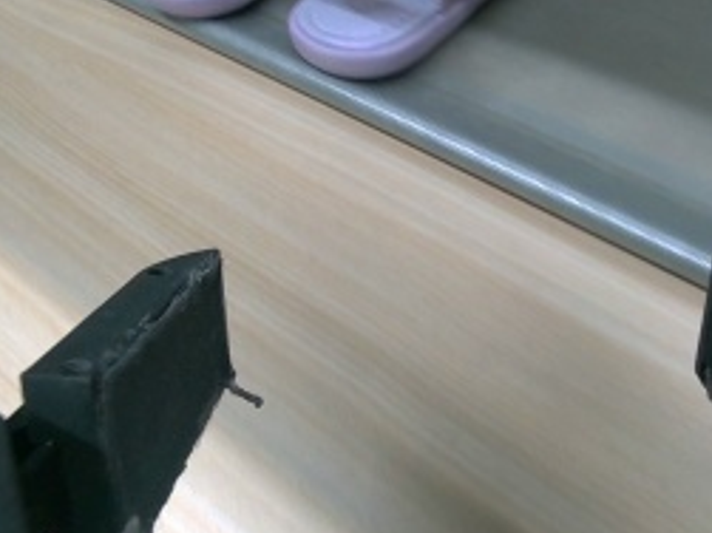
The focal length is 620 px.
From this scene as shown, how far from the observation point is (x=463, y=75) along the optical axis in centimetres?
22.3

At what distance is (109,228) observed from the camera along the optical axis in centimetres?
22.0

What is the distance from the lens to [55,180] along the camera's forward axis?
0.23m

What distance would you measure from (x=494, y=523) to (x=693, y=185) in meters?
0.12

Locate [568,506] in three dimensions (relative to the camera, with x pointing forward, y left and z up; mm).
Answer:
(153, -54, -60)

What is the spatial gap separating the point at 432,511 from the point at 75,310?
0.421 ft

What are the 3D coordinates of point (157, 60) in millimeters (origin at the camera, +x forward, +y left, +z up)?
(258, 81, 85)

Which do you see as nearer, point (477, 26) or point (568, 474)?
point (568, 474)

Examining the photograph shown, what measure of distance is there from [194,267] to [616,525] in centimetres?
12.3

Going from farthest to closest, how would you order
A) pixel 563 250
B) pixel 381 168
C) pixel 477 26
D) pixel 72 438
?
pixel 477 26
pixel 381 168
pixel 563 250
pixel 72 438

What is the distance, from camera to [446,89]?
22.1 cm

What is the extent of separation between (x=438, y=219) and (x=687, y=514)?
0.354 ft

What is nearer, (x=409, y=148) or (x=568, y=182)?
(x=568, y=182)

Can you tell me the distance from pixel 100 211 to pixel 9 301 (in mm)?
41

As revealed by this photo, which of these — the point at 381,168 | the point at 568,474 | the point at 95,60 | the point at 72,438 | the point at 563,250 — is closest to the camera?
the point at 72,438

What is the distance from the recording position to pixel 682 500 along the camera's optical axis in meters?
0.15

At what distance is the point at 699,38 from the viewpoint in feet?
0.70

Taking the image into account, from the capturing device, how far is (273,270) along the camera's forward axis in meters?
0.20

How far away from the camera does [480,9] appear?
238 millimetres

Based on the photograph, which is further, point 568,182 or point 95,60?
point 95,60

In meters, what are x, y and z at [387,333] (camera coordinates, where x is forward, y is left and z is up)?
(0.183, -0.010, -0.020)

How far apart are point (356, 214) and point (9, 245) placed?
121 millimetres

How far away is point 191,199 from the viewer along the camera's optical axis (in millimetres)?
220
